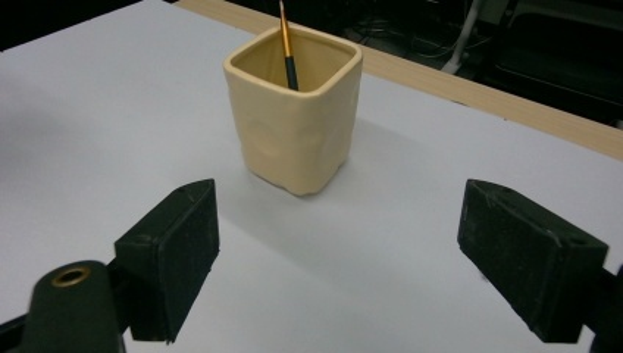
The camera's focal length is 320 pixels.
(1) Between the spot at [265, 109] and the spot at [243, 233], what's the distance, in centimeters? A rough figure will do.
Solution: roughly 10 cm
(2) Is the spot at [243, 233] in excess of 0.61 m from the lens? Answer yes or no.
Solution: no
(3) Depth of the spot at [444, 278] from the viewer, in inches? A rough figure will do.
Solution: It's roughly 9 in from the lens.
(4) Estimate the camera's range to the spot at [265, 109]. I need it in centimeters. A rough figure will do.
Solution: Looks like 22 cm.
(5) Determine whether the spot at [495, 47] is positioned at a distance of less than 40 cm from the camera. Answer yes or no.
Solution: no
